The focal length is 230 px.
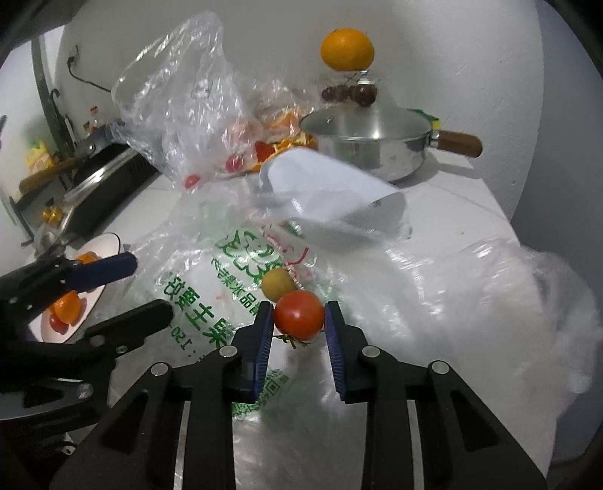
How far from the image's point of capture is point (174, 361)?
0.464 ft

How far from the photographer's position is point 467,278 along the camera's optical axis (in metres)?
0.146

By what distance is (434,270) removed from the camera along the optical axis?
159mm

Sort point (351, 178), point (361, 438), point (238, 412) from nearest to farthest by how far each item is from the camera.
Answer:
point (361, 438)
point (238, 412)
point (351, 178)

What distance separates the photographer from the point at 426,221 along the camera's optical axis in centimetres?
19.8

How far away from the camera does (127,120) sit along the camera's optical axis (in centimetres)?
24.8

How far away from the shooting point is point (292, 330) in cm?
10.8

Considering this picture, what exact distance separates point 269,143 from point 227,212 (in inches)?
7.51

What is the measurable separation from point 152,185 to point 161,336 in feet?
1.187

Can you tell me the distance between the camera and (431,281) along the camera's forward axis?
0.501ft

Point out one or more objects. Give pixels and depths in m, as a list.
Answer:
- tomato [299, 315]: 0.108 m
- printed bag [196, 279]: 0.197 m

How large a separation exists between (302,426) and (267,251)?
5.63 inches

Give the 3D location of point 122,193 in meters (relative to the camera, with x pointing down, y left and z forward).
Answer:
(-0.109, 0.366, 0.375)

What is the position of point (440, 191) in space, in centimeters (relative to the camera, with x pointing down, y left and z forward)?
(-6.3, -16.5, 22.8)

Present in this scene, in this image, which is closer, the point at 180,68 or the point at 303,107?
the point at 180,68

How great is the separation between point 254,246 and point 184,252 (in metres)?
0.074

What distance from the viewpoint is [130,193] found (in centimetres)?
40.1
